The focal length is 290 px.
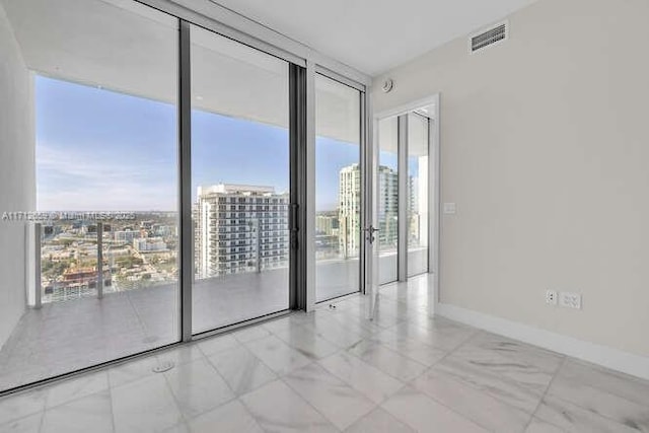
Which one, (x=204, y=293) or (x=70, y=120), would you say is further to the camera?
(x=204, y=293)

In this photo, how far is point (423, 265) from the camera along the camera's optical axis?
5.14 metres

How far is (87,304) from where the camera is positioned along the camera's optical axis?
7.76ft

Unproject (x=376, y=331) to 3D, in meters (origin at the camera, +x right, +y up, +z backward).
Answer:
(0.50, -1.10, -2.80)

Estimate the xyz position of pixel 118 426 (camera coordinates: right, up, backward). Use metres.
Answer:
(-1.11, -1.13, -1.56)

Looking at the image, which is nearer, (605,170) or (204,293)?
(605,170)

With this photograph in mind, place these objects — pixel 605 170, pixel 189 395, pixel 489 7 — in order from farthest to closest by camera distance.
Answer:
pixel 489 7
pixel 605 170
pixel 189 395

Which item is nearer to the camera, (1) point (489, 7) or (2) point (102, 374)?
(2) point (102, 374)

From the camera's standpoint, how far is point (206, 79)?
2.82 meters

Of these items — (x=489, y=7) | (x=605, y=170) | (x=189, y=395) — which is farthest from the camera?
(x=489, y=7)

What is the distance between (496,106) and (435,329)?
222 cm

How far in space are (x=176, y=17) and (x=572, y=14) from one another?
3.21 metres

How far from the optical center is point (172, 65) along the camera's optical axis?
251cm

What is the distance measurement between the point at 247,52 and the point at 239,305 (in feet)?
8.66

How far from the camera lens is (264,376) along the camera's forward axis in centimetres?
203

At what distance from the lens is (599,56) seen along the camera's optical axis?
219 centimetres

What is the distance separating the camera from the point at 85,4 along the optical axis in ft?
7.20

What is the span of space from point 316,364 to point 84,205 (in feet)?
7.06

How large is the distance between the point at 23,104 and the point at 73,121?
30 cm

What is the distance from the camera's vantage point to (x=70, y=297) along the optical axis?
227cm

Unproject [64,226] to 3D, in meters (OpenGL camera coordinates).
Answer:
(-1.94, -0.08, -2.16)

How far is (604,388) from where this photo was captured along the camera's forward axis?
189 cm

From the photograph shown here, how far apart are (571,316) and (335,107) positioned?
3206 millimetres
